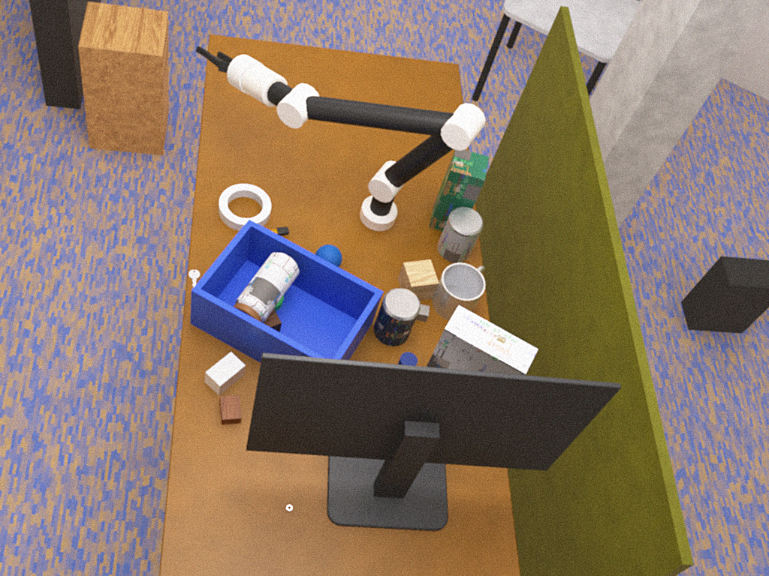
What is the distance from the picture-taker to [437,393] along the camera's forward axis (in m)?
1.352

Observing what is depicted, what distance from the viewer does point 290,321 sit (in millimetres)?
1807

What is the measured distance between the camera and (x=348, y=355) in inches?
68.10

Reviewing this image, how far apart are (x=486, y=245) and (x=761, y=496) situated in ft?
3.989

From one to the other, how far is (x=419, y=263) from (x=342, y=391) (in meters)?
0.585

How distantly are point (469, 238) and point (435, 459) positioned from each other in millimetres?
525

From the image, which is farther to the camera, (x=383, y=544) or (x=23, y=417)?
(x=23, y=417)

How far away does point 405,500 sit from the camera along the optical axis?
1.642 metres

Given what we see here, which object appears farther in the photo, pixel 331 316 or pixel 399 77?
pixel 399 77

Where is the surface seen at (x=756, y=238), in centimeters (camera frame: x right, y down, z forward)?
(143.1, -18.9, 350.2)

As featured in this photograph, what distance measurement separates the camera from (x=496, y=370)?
1.600 meters

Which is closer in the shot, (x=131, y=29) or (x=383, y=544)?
(x=383, y=544)

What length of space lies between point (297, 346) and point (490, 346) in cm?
34.7

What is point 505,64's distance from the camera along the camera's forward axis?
3770 mm

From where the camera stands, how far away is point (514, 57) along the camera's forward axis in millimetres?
3805

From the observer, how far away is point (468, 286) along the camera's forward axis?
6.281 feet

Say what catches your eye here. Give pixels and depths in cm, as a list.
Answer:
- mug (460, 286): 193.1 cm
- block (230, 409): 165.9 cm

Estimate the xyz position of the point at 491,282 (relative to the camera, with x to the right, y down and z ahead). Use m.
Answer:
(0.303, -0.016, 2.580)
